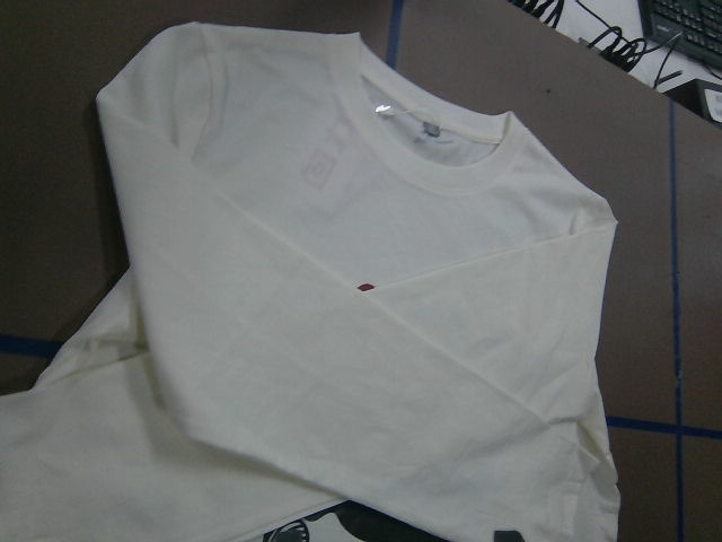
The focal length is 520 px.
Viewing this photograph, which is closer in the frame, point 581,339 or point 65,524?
point 65,524

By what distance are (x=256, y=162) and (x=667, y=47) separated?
817 millimetres

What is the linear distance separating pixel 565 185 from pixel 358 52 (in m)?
0.249

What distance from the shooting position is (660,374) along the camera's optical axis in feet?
1.862

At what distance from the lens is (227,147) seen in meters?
0.352

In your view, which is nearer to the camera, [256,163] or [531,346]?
[256,163]

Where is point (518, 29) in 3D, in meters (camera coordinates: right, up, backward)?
(0.157, 0.244, -0.524)

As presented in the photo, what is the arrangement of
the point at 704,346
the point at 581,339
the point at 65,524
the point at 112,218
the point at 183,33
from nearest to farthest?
1. the point at 65,524
2. the point at 112,218
3. the point at 183,33
4. the point at 581,339
5. the point at 704,346

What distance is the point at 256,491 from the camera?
327 millimetres

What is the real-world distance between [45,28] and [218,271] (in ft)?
0.568

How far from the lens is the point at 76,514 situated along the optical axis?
0.279 meters

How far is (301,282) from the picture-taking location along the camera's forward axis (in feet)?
1.201

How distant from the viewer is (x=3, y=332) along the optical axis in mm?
276

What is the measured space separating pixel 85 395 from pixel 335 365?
156 millimetres

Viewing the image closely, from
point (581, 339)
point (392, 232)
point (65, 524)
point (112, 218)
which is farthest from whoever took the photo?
point (581, 339)

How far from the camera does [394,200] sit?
1.368ft

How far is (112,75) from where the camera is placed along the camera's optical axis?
32.2cm

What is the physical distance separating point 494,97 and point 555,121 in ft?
0.278

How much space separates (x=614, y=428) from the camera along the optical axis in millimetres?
517

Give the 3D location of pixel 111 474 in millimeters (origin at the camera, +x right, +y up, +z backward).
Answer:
(-139, -111, -290)

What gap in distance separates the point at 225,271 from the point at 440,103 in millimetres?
244

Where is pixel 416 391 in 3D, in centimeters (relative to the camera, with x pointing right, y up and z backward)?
(4.2, -8.9, -40.1)

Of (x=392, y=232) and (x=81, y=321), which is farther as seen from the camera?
(x=392, y=232)
